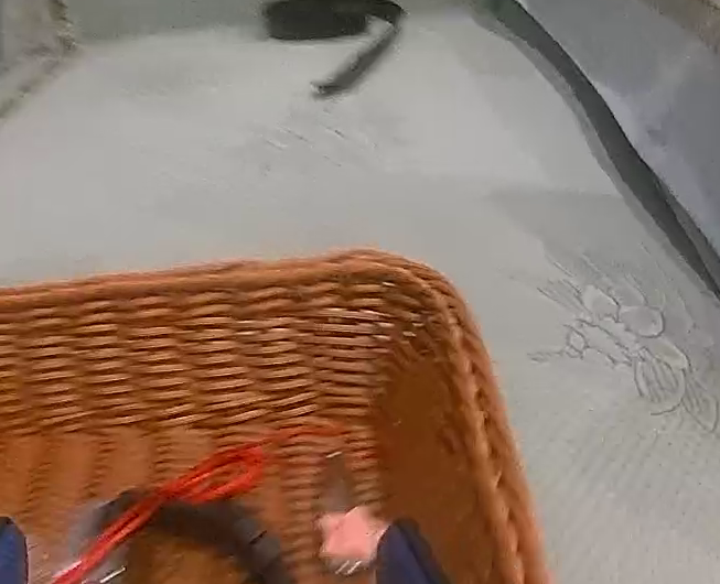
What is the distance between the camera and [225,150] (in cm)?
51.4

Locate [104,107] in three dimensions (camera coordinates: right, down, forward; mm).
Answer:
(-250, -193, 637)

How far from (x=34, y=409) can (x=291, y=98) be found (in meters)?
0.421

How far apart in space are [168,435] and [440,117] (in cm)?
39.6

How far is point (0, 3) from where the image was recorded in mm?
880

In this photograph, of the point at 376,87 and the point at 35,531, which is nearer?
the point at 35,531

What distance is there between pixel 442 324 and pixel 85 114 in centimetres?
53.5

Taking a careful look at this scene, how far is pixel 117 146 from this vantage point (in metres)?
0.544

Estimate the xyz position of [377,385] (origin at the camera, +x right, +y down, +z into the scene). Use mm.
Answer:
(7, 36, 263)

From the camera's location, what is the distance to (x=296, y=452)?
0.824 ft

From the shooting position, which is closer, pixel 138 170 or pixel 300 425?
pixel 300 425

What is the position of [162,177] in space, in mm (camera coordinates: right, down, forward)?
(-141, -85, 478)

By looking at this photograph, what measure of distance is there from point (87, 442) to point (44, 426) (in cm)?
2.2

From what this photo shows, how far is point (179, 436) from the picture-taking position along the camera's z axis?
10.16 inches

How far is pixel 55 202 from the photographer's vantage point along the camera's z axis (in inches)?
18.17

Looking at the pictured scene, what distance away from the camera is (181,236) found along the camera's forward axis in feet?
1.336

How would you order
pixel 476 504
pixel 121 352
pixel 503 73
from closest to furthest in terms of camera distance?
1. pixel 476 504
2. pixel 121 352
3. pixel 503 73

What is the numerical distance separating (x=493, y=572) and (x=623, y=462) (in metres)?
0.133

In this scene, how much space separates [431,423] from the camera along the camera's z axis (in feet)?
0.722

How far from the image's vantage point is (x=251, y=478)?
0.785 ft

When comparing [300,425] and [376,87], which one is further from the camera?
[376,87]

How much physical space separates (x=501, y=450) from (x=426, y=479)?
3.7cm

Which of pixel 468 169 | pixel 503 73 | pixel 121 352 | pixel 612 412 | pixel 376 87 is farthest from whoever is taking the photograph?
pixel 503 73
